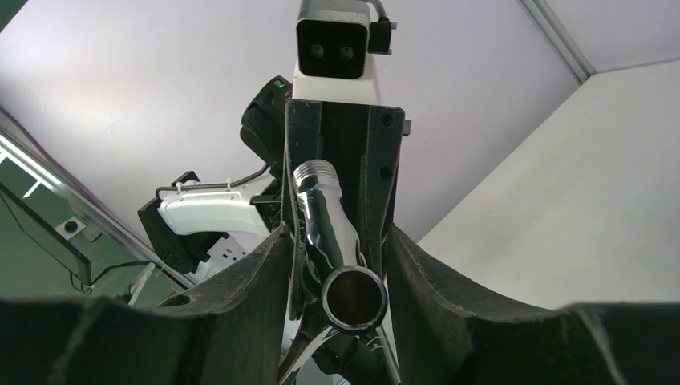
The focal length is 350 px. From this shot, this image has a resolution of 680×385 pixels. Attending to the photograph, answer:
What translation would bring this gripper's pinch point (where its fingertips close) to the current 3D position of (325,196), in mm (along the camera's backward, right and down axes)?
(15, -5, -16)

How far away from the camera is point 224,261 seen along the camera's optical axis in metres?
0.502

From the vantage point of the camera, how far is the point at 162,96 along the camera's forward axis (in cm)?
74.2

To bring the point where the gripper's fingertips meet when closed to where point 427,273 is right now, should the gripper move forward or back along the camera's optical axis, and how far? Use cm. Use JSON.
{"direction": "back", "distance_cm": 5.7}

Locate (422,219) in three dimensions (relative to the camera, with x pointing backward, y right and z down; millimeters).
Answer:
(-863, 197, 66)

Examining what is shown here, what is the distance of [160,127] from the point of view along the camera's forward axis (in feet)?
2.477

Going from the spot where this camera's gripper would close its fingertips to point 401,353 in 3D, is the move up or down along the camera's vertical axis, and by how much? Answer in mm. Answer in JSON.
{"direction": "down", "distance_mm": 36}

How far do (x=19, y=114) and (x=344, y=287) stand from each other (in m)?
0.943

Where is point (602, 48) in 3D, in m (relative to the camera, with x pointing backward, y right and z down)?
(-0.735, 0.558, -0.310)

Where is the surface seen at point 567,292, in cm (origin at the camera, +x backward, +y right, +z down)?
(-42.6, 27.9, 12.4)

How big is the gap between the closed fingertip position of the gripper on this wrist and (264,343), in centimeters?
6.6

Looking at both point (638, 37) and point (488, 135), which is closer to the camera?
point (638, 37)

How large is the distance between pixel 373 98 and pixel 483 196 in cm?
59.3

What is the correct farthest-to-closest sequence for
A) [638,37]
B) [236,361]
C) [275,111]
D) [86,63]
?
[86,63] > [638,37] > [275,111] > [236,361]

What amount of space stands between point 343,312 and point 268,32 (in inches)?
29.83

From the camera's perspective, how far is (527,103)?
83.0cm

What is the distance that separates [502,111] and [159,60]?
2.572 ft

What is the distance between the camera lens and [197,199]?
416 millimetres

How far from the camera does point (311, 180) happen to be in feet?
0.461

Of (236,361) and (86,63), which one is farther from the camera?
(86,63)

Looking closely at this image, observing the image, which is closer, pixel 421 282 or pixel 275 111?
pixel 421 282

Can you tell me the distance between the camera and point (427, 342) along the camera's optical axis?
7.6 centimetres

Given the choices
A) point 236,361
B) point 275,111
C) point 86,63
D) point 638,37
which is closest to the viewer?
point 236,361

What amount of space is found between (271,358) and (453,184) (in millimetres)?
811

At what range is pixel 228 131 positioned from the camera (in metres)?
0.771

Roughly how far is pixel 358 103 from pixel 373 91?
0.020m

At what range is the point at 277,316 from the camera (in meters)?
0.110
